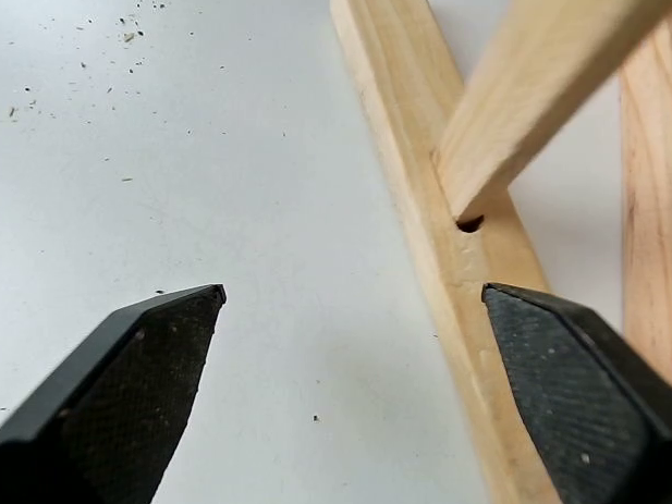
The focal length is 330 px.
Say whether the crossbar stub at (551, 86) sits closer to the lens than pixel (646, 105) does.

Yes.

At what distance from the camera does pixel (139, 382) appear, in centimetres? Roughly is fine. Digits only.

6

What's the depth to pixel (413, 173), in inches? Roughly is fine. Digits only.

5

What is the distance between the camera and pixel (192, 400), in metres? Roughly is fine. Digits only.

0.08

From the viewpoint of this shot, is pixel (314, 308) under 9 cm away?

No.

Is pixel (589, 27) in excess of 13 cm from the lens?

No.

